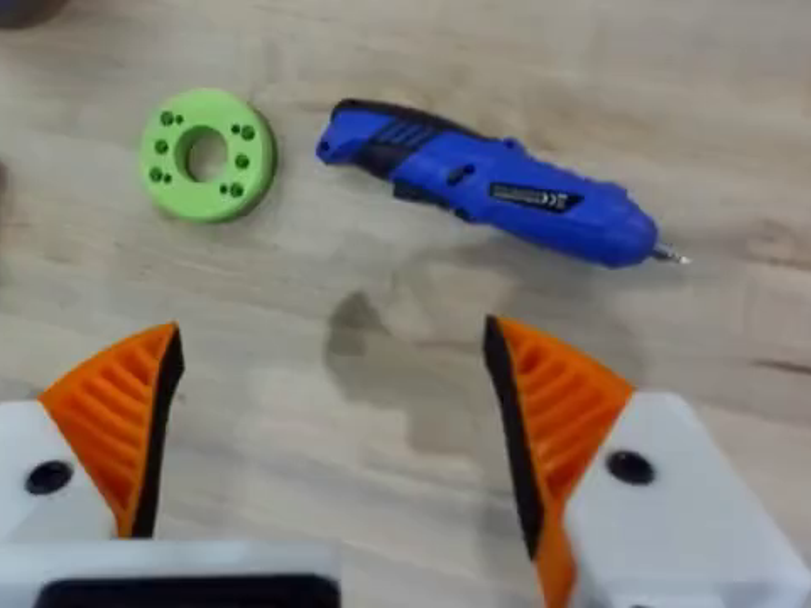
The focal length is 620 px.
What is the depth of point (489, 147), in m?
0.360
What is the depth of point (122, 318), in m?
0.441
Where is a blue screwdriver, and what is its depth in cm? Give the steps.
Pixel: (455, 169)
Edges: (329, 127), (658, 236)
Apparent span = √((658 − 329)² + (236 − 127)²) = 347 px
Physical span ≈ 19.8 cm
Distance = focal length × physical span / apparent span = 620 × 19.8 / 347 = 35.4 cm
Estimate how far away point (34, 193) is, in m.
0.451
